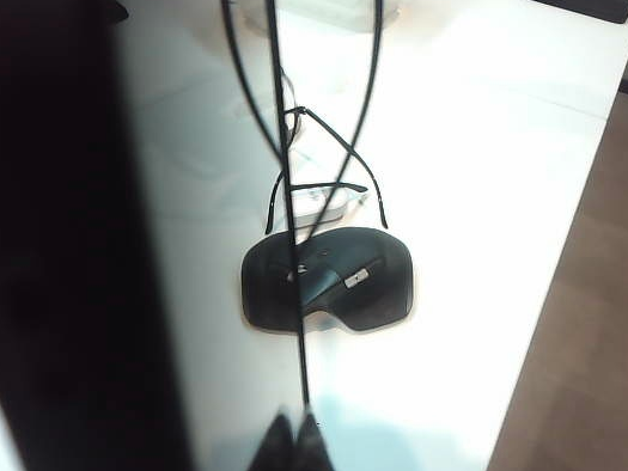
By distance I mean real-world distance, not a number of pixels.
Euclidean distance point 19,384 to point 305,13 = 58.3 centimeters
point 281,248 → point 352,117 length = 22.8 centimeters
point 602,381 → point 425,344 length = 100.4 centimeters
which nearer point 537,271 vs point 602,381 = point 537,271
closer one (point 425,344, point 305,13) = point 425,344
